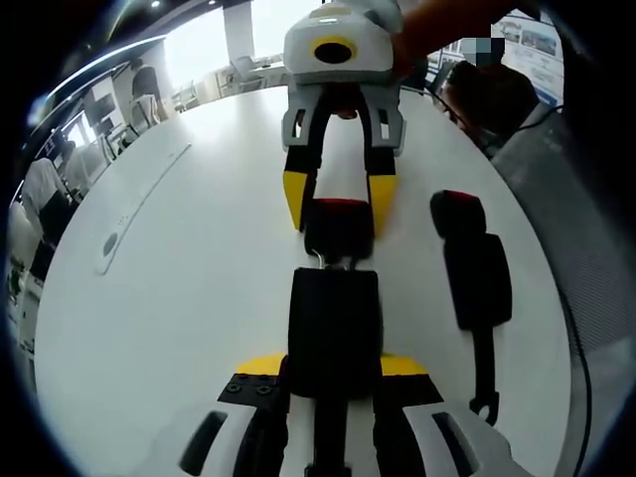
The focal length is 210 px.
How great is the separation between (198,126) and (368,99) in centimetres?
47.7

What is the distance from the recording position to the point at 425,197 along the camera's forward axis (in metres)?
0.202

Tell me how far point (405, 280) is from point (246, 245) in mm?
134

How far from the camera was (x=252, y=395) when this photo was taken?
2.54 inches

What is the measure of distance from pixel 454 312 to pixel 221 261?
19.4 centimetres

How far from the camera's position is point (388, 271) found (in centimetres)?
15.6

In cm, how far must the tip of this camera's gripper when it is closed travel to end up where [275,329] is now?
4.4

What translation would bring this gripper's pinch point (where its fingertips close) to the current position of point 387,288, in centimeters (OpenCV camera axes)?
(4.0, -3.3, 3.3)

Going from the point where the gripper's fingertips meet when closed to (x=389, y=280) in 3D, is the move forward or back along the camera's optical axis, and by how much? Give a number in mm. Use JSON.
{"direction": "forward", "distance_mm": 36}

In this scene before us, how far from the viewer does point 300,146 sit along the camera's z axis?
153 mm

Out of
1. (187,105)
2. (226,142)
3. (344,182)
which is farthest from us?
(187,105)

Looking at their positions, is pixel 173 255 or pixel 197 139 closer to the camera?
pixel 173 255

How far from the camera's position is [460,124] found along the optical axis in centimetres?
66.7

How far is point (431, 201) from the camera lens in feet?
0.601

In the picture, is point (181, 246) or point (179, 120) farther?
point (179, 120)

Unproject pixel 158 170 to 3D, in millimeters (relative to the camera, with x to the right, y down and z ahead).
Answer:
(-320, -158, 278)

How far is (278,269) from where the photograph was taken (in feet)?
0.522

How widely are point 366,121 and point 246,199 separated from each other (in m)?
0.141

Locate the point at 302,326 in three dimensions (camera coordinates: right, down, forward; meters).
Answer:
(-0.013, 0.039, 0.107)

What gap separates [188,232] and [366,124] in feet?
0.657

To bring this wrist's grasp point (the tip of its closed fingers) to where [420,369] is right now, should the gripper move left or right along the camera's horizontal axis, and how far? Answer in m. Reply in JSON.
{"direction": "right", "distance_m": 0.041}

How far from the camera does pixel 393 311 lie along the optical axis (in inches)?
5.46

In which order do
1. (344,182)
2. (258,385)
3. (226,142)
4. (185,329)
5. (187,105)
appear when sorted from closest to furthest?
(258,385)
(185,329)
(344,182)
(226,142)
(187,105)

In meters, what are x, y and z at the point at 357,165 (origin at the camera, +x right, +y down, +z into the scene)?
(0.035, -0.105, 0.232)

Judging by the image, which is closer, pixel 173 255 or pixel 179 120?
pixel 173 255

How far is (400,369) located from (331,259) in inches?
3.66

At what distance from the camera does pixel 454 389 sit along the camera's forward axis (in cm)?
10.3
